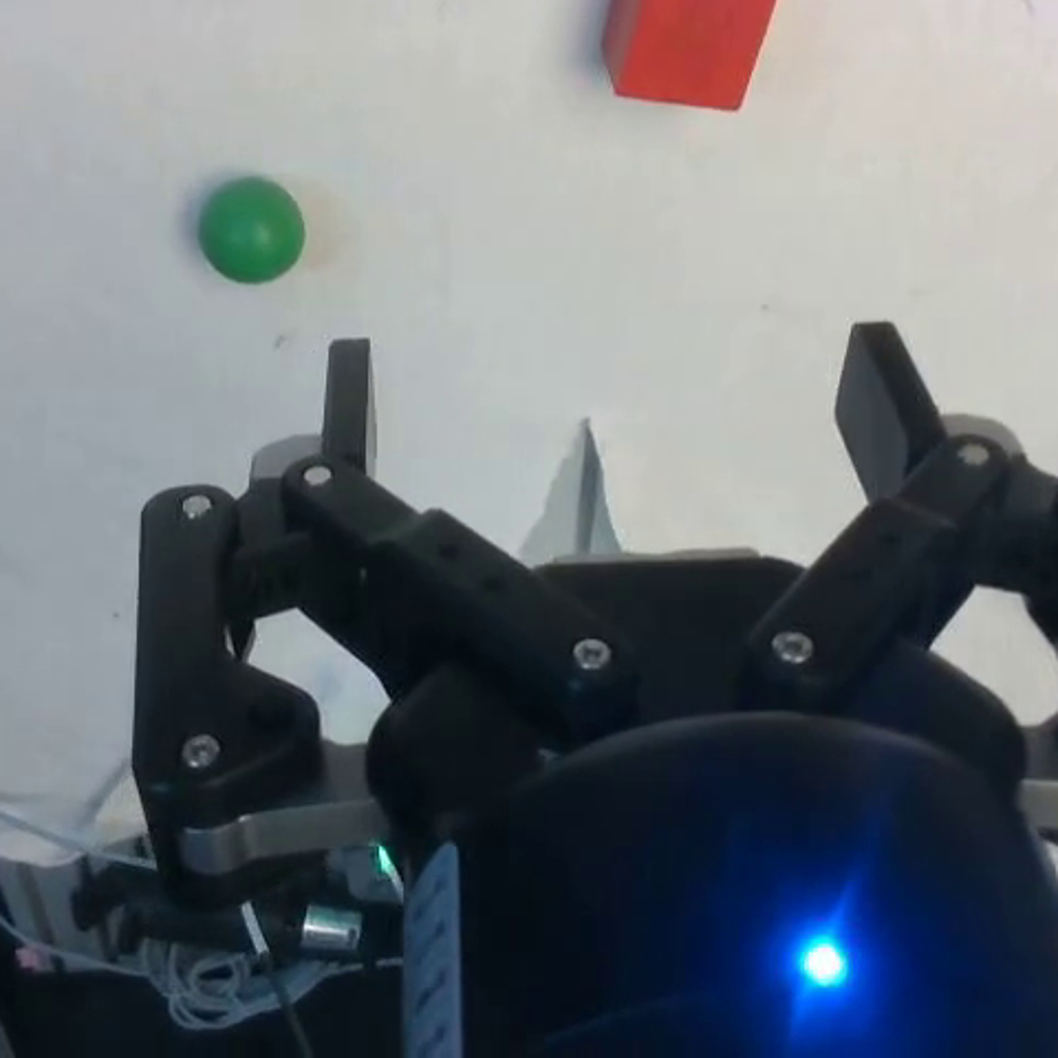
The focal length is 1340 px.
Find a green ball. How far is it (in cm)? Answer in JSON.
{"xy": [250, 221], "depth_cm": 54.8}
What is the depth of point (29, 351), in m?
0.633
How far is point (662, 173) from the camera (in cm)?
58.1
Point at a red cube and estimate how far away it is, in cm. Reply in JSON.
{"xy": [671, 49], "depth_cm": 49.4}
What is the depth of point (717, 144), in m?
0.572
